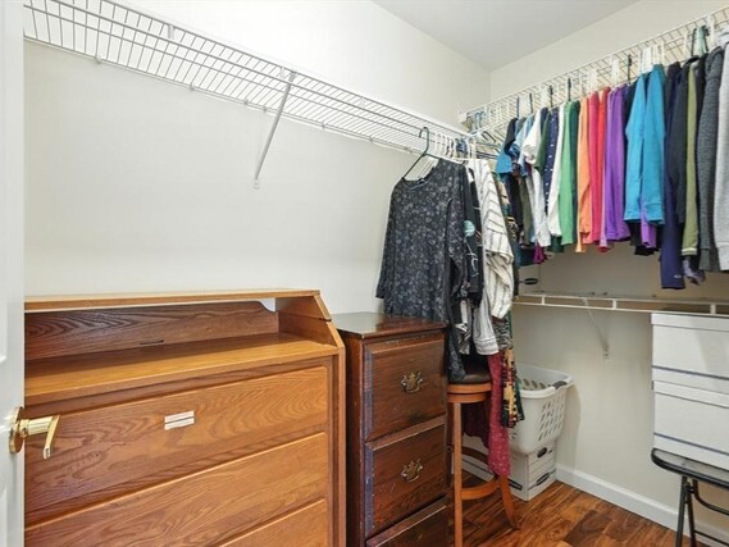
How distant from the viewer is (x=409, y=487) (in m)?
1.26

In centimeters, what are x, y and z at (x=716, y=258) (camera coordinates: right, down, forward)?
(109, -5, 113)

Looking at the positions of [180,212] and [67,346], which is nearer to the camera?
[67,346]

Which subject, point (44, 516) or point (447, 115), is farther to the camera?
point (447, 115)

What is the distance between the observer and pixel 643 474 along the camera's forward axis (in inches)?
69.8

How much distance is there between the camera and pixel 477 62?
2.26 metres

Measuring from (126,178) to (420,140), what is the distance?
1.32m

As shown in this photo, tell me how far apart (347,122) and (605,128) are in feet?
3.34

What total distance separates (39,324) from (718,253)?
1945mm

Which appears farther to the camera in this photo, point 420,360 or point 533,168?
point 533,168

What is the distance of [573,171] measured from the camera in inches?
58.7

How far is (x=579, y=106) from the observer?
1486 millimetres

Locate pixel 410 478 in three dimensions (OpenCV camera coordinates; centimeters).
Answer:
(16, 70, 126)

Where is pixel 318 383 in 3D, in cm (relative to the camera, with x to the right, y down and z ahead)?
(-13, 32, 107)

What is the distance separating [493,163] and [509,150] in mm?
419

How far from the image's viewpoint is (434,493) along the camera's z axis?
4.39ft

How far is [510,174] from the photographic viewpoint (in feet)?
5.51

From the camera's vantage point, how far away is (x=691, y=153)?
1.18 metres

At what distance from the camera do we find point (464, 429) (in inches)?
72.9

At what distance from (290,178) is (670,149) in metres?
1.36

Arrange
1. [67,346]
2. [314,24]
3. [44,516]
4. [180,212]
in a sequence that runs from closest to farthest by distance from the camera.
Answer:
1. [44,516]
2. [67,346]
3. [180,212]
4. [314,24]

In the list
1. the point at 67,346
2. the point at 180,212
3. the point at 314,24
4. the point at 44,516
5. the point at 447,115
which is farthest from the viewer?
the point at 447,115

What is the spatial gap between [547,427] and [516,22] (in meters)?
2.08
